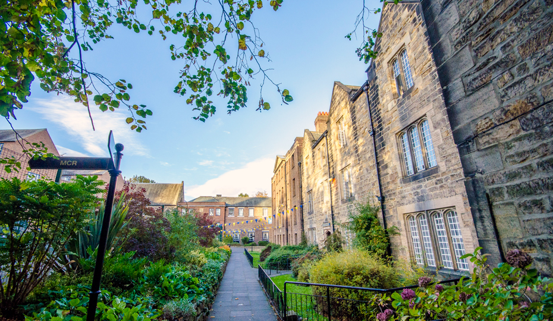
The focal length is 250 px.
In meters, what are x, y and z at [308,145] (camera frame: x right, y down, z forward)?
(2.51, -1.15, 19.56)

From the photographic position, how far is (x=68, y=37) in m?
3.18

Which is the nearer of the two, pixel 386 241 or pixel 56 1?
pixel 56 1

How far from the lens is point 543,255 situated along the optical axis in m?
1.86

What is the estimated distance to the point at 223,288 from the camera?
10.2m

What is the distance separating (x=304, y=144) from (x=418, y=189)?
13.7m

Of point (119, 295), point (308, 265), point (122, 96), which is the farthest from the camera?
point (308, 265)

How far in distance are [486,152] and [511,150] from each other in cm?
21

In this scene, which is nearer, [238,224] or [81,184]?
[81,184]

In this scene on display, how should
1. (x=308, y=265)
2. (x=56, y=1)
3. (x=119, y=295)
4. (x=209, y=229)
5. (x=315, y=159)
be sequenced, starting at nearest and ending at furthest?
(x=56, y=1) < (x=119, y=295) < (x=308, y=265) < (x=315, y=159) < (x=209, y=229)

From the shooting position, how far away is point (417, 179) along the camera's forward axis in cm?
761

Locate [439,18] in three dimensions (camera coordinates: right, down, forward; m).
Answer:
(1.88, -1.64, 2.86)

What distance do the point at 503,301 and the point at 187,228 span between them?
40.9ft

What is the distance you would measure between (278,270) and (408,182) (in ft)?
32.6

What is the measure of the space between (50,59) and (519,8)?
164 inches

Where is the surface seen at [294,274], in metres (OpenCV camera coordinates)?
(0.89, 5.80, 12.57)

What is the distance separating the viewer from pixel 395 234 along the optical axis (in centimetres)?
852

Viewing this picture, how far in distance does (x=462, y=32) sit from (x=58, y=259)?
7.45 meters

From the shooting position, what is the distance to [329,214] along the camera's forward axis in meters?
14.3

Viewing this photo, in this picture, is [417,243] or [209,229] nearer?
[417,243]

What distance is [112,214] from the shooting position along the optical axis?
244 inches

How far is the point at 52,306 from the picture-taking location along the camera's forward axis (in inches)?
136

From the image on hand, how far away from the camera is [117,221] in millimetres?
6258
